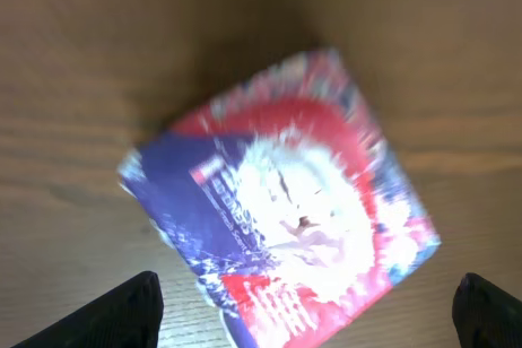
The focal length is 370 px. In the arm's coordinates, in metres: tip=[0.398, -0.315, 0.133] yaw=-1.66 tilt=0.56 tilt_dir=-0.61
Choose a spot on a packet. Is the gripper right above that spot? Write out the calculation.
Packet: at (279, 220)
Spot straight below the gripper: (256, 243)
Error right in the picture ≈ 0.010 m
Error up in the picture ≈ 0.010 m
Picture right, in the arm's axes = (cos(yaw), sin(yaw)) = (cos(-1.66), sin(-1.66)) = (-0.089, -0.996)
Picture up, in the arm's axes = (-sin(yaw), cos(yaw)) = (0.996, -0.089)
Move = error right · picture right + error up · picture up = 0.010 · (-0.089, -0.996) + 0.010 · (0.996, -0.089) = (0.009, -0.011) m
New position = tip + move = (0.398, -0.315) + (0.009, -0.011) = (0.407, -0.326) m
Distance to move = √(0.009² + (-0.011)²) = 0.014 m
Lined up (within 0.02 m)? 0.014 < 0.02, so yes
